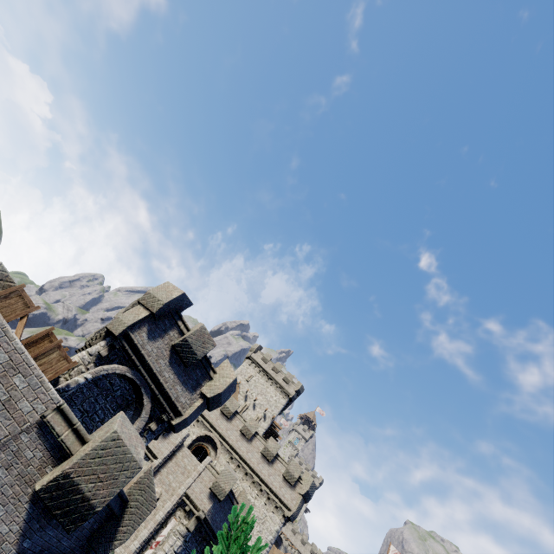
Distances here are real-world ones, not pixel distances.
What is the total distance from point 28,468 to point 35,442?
54 centimetres

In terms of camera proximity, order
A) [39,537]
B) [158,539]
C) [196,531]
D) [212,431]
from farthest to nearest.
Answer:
[212,431], [196,531], [158,539], [39,537]

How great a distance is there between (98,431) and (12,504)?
1.97m

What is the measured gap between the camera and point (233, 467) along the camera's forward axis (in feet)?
90.1

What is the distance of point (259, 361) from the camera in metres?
49.2

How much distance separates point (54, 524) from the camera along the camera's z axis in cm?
674

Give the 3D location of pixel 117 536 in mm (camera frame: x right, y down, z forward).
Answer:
(-4968, 8065, 8617)

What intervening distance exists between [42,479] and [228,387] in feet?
27.7

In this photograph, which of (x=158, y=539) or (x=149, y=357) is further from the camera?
(x=158, y=539)

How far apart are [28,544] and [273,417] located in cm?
4019

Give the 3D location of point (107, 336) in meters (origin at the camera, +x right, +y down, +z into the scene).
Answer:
(-7.75, 2.71, 12.68)

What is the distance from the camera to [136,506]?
29.9 feet

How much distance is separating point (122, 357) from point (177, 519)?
16.6 meters

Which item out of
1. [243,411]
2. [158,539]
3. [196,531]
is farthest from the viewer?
[243,411]

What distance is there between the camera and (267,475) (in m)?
27.6

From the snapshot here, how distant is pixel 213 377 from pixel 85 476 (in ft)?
25.9

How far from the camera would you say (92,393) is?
14.6m

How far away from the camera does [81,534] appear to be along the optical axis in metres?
7.85

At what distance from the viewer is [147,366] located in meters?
12.6

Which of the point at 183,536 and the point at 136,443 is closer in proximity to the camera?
the point at 136,443

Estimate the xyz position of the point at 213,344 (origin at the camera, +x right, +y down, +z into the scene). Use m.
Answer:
(-3.33, 3.55, 14.48)

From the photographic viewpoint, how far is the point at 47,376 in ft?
33.1

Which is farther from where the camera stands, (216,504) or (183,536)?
(216,504)
